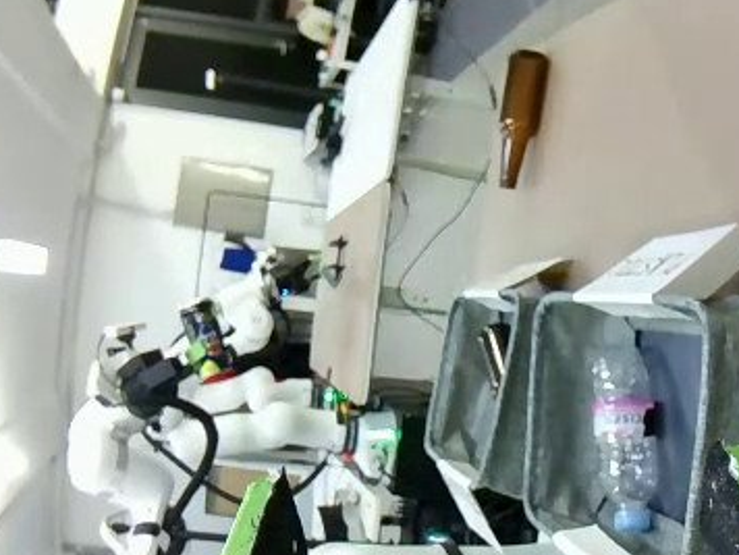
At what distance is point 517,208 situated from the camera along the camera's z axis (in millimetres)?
1070

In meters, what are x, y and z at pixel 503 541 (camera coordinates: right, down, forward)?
(0.152, 0.309, 0.843)

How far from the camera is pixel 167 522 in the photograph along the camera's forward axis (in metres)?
1.159

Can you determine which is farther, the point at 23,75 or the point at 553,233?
the point at 23,75

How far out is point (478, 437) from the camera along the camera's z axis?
3.330 feet

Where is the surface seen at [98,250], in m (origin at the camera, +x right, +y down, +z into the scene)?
(-2.162, -0.223, 5.791)

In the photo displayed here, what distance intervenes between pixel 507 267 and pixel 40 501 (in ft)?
15.643

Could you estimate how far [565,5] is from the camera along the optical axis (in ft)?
10.290

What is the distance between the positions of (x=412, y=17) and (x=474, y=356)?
1349mm

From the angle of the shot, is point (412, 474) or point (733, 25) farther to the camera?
point (412, 474)

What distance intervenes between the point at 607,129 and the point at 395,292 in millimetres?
1849

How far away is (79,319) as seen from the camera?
18.925ft

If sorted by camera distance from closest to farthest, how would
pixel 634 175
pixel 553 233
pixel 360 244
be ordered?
pixel 634 175 → pixel 553 233 → pixel 360 244

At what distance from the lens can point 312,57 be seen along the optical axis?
609.0 centimetres

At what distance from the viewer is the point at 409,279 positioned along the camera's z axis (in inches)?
106.97

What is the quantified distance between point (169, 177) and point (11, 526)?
294.2 centimetres

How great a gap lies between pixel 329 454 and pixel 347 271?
0.599 m

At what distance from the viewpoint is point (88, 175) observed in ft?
18.384

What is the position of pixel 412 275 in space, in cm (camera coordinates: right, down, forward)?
(15.2, -0.8, 272.9)

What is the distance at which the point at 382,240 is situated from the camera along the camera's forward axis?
7.015ft

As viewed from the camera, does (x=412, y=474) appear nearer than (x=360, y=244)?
Yes

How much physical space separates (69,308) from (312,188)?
85.46 inches

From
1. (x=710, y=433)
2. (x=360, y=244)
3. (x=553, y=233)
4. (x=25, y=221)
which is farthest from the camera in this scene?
(x=25, y=221)
